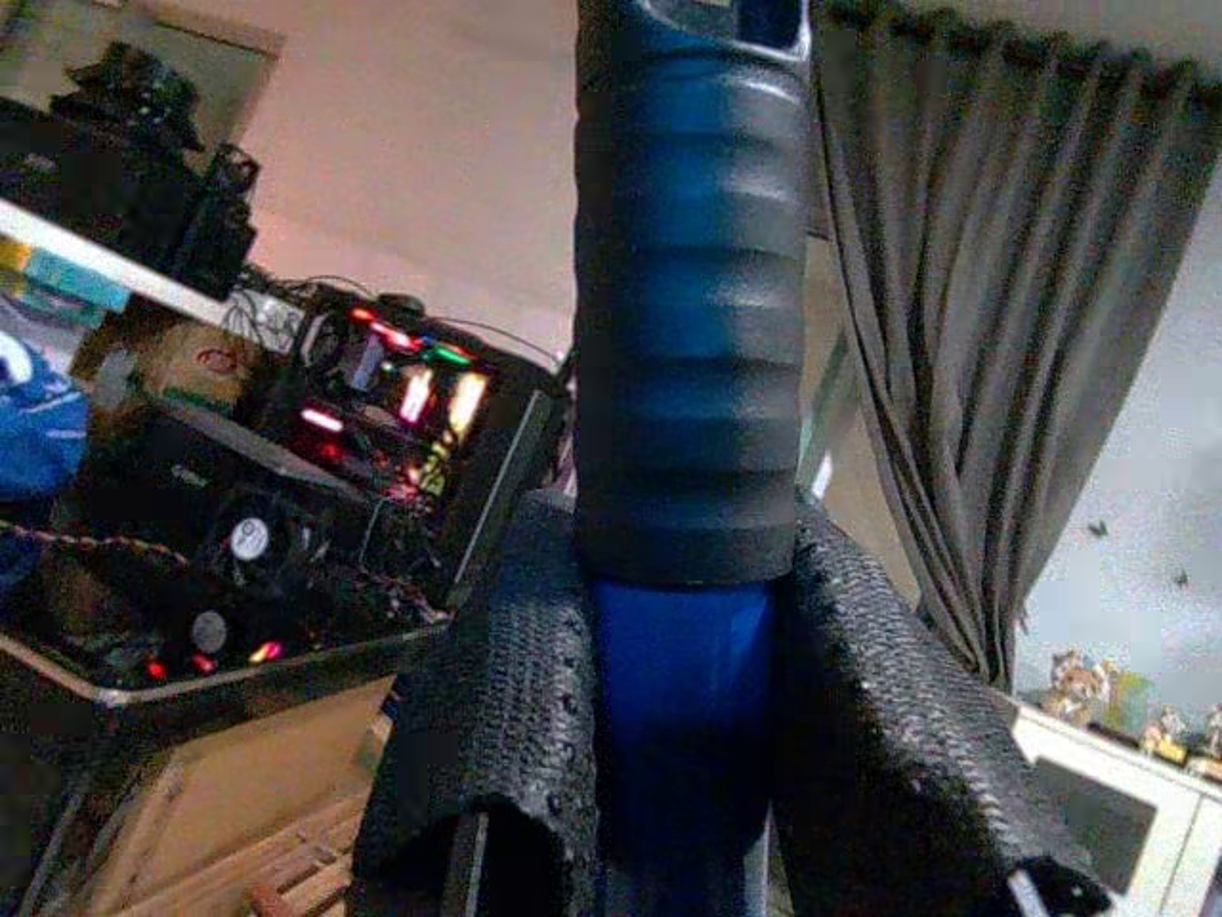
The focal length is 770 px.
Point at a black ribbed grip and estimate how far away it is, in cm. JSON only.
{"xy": [694, 128], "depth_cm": 6.5}
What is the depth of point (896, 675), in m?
0.061
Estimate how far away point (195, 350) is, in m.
1.243
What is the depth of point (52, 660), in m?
0.624
